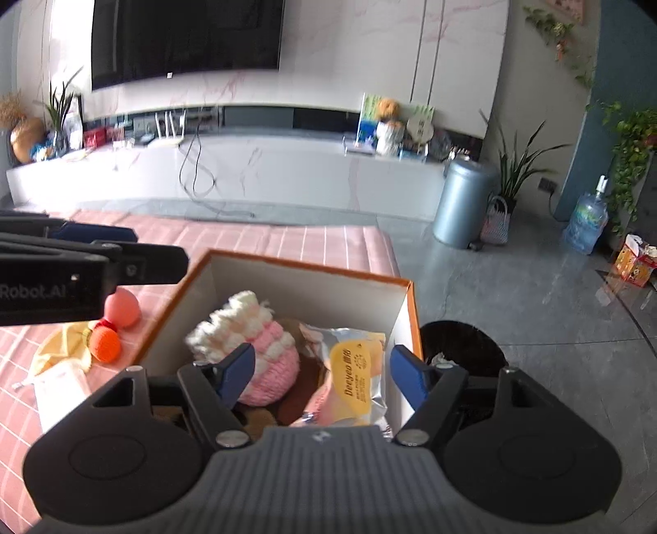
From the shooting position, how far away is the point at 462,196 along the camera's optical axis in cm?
128.4

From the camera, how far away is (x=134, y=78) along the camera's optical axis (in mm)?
1217

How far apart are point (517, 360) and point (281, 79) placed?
1685mm

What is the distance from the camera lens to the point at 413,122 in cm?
143.8

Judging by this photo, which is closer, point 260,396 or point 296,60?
point 260,396

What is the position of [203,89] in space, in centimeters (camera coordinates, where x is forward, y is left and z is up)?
(139.4, 68.3, 105.7)

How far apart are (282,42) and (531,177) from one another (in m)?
1.744

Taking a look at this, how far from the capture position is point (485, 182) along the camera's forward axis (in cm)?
121.6

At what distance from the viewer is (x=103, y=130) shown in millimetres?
1463

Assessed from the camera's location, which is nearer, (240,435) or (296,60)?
(240,435)

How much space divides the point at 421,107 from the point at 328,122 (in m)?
0.528

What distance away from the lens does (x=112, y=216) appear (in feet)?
1.896

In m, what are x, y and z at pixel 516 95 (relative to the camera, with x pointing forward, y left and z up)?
(1.324, -1.141, 1.083)

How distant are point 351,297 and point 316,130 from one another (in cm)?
151.9

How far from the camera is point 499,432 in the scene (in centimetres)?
5.3

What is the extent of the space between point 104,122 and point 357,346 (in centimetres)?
218.9

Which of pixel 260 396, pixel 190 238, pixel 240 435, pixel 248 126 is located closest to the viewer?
pixel 240 435

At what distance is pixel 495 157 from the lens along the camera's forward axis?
5.166 ft

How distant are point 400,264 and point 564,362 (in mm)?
814

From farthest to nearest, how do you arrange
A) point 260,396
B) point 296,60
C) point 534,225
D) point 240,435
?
point 534,225 → point 296,60 → point 260,396 → point 240,435

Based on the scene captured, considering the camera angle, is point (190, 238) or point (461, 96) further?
point (461, 96)

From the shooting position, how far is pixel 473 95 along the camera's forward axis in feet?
4.468

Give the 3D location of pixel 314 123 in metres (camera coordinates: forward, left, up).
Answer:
(1.555, 0.058, 0.851)
